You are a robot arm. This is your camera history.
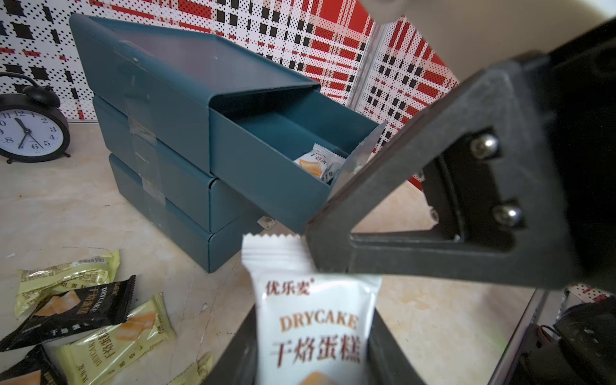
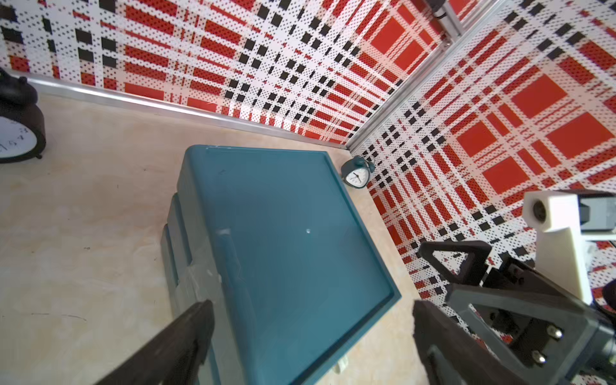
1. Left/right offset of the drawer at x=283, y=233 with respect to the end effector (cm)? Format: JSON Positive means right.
{"right_cm": -2.6}
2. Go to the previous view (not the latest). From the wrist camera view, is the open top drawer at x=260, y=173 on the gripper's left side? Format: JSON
{"value": true}
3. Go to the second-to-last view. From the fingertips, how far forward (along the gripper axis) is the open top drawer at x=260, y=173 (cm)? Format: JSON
{"value_cm": 9.6}
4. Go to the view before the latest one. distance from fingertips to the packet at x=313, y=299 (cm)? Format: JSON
{"value_cm": 3.0}
